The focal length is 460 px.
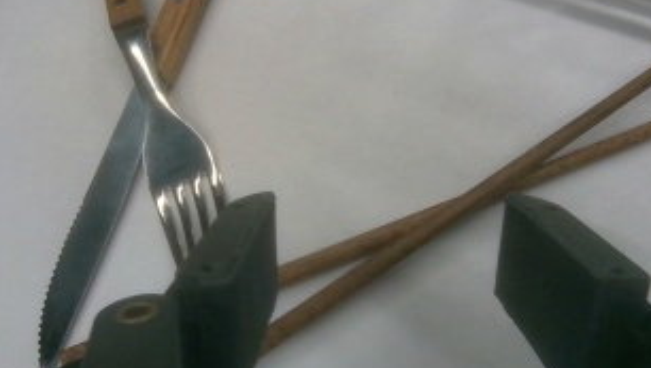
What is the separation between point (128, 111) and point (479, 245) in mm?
137

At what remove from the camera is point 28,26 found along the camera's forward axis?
213mm

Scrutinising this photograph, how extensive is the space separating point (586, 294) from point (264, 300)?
56 millimetres

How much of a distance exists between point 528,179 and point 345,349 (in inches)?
3.12

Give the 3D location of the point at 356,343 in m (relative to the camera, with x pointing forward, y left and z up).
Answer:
(0.134, -0.009, -0.047)

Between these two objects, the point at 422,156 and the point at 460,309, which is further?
the point at 422,156

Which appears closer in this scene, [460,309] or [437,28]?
[460,309]

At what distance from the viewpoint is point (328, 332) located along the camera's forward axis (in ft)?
0.446

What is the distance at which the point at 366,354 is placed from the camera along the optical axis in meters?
0.132

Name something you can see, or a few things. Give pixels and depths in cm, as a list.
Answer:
- wooden-handled serrated knife (92, 226): 16.1 cm
- wooden-handled fork (173, 156): 16.8 cm

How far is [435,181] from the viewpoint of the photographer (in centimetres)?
15.3

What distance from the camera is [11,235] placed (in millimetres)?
165

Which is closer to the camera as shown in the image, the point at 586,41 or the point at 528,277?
the point at 528,277

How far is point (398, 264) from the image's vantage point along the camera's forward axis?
14.2cm

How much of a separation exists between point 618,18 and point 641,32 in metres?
0.010

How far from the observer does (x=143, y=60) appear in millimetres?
183

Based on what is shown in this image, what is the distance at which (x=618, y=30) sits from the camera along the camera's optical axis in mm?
170

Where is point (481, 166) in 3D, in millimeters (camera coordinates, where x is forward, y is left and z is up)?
(153, -53, 6)
